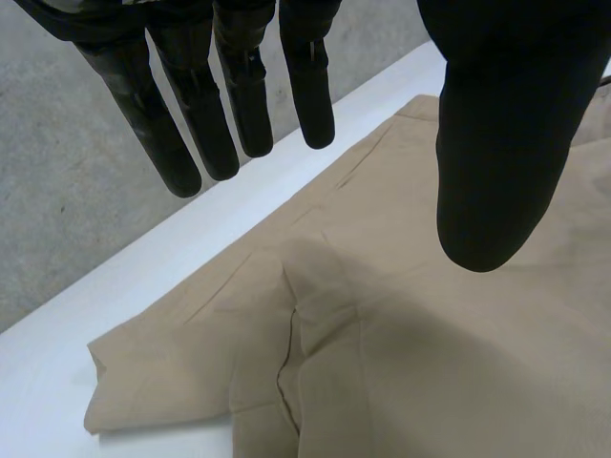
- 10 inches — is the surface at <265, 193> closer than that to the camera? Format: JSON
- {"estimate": false}
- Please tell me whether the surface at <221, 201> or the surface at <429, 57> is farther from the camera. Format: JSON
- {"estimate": "surface at <429, 57>"}
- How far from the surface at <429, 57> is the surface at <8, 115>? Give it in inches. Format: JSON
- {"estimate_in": 29.2}
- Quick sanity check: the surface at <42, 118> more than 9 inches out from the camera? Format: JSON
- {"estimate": true}
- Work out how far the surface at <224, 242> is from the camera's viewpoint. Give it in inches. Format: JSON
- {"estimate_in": 18.4}
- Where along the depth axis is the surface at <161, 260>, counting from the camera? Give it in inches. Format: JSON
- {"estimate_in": 19.9}
